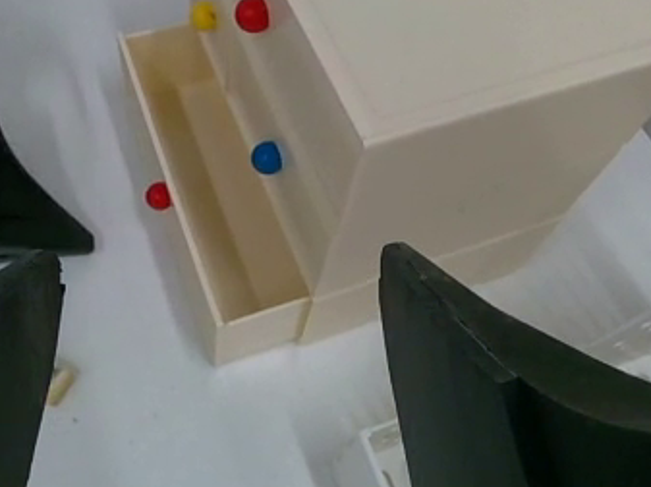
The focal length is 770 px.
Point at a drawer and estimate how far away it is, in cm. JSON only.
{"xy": [228, 238], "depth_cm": 53.2}
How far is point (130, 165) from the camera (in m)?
0.56
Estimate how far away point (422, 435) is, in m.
0.12
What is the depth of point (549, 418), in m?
0.07
